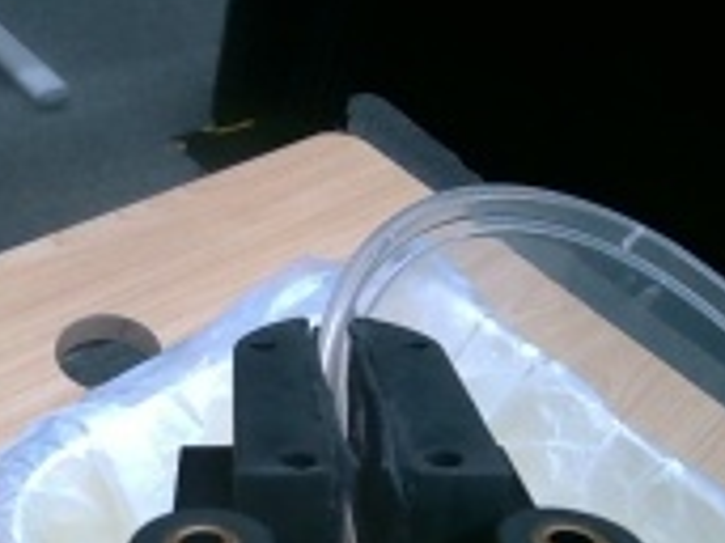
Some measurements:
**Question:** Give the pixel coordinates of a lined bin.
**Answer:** (65, 494)

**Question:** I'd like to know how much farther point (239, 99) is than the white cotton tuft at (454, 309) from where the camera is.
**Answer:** Not in this picture

